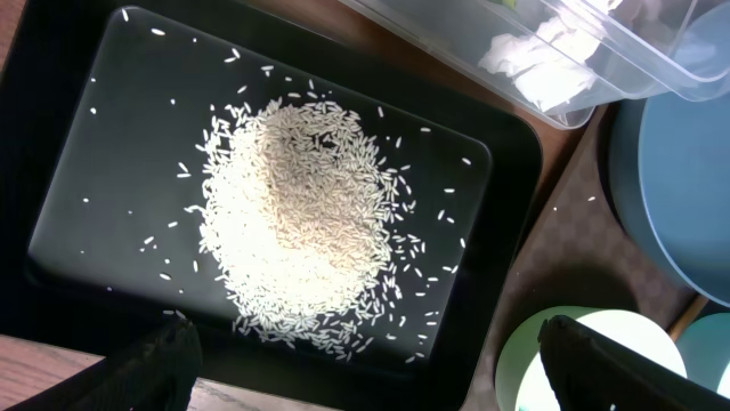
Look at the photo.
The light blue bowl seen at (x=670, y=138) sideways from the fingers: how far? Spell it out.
nine inches to the right
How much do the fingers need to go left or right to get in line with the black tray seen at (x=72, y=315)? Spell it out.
six inches to the left
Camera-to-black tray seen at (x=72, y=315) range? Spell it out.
eight inches
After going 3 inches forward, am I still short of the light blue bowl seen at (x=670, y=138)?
yes
